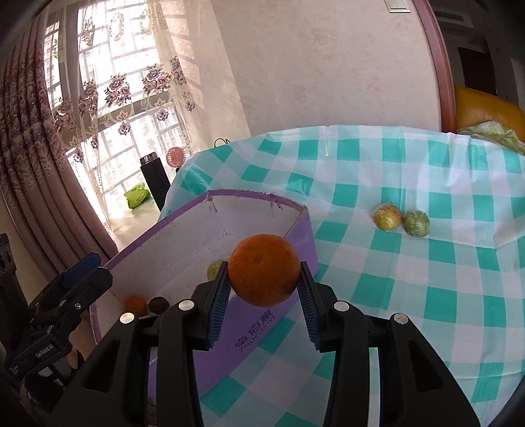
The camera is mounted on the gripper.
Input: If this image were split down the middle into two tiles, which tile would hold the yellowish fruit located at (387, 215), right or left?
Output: right
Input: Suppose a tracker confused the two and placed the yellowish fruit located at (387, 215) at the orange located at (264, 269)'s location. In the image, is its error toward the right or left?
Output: left
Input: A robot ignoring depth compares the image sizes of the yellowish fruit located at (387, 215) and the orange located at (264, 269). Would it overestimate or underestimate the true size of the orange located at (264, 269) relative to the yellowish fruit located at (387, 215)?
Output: overestimate
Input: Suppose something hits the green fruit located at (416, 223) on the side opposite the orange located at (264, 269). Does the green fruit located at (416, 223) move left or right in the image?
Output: left
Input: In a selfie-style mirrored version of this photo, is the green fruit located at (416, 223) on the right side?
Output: no
